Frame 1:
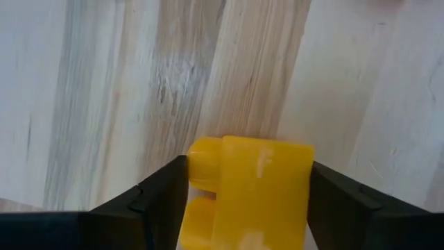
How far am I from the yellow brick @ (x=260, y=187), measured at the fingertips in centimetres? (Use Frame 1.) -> 2.1 cm.
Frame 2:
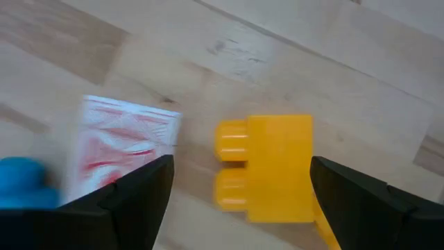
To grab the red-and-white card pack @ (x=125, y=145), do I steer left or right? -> Left.
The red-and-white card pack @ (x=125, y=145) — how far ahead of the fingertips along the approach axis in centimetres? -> 3.9 cm.
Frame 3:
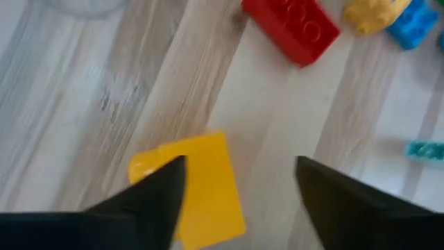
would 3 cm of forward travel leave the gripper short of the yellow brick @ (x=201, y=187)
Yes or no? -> No.
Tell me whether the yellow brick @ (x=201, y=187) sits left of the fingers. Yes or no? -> Yes.
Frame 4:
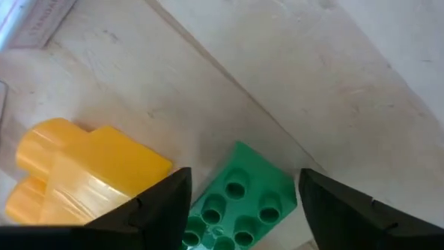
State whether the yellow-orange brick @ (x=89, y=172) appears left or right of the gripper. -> Left.
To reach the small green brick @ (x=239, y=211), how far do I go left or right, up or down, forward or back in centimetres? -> 0.5 cm left / 0.6 cm down / 1.6 cm back.
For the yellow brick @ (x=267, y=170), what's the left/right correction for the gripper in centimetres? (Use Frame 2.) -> 1.7 cm right.
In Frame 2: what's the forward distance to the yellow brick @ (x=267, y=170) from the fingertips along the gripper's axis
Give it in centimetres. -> 2.2 cm.
